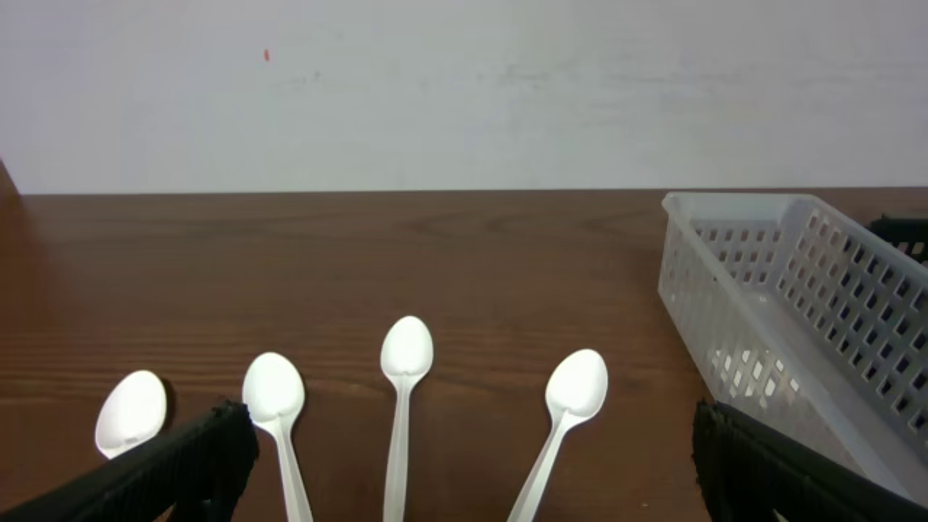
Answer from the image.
> The spoon near column 577, row 383: nearer than 20 cm to the end effector's fingertips? Answer yes or no.
no
> Should the end effector go left or right so it's aligned with the white plastic utensil near column 134, row 411?
To line up with the white plastic utensil near column 134, row 411, the gripper must shift left.
> At what distance from the camera does the white plastic utensil near column 134, row 411 appear?
The white plastic utensil near column 134, row 411 sits 29.4 cm from the camera.
